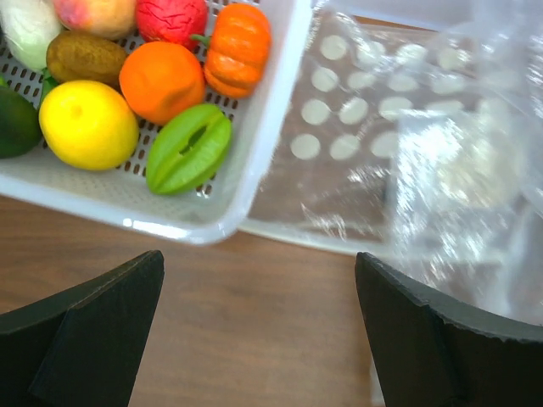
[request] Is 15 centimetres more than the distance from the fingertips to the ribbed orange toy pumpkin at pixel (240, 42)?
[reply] nope
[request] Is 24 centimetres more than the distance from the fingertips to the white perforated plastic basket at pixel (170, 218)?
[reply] yep
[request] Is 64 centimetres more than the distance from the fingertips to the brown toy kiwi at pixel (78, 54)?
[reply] yep
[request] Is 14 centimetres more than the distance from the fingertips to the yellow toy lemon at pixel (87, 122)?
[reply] nope
